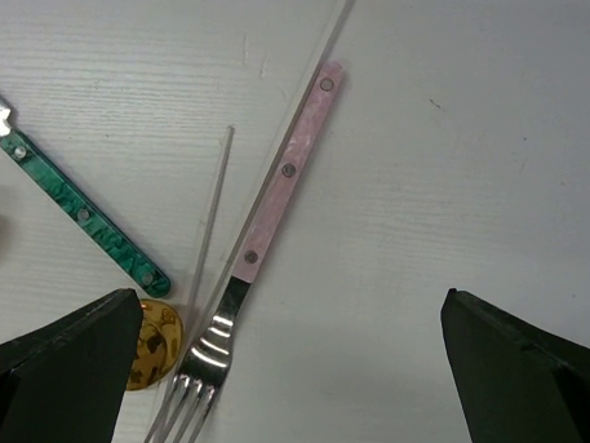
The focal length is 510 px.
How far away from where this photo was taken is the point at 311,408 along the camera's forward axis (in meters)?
0.258

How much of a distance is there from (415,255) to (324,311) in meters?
0.054

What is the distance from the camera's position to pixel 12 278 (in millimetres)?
264

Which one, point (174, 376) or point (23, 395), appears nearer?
point (23, 395)

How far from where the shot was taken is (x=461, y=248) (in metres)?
0.255

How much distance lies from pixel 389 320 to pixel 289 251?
6.1 centimetres

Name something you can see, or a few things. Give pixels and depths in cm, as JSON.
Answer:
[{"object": "pink-handled fork", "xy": [285, 175], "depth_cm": 25.2}]

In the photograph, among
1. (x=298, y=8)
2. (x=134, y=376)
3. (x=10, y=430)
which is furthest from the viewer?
(x=298, y=8)

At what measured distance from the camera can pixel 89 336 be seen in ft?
0.371

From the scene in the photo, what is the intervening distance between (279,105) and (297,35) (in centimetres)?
3.6

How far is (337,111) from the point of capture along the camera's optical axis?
25.7cm

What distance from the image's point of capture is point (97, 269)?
0.860 feet

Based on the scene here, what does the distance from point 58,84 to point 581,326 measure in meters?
0.293

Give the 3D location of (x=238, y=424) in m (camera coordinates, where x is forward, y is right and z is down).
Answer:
(0.260, -0.029, 0.105)

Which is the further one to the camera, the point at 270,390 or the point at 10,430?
the point at 270,390

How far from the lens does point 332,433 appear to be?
0.258 m

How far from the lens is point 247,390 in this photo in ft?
0.851

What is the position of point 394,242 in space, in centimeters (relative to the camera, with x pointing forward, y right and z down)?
(25.6, 5.0, 1.0)
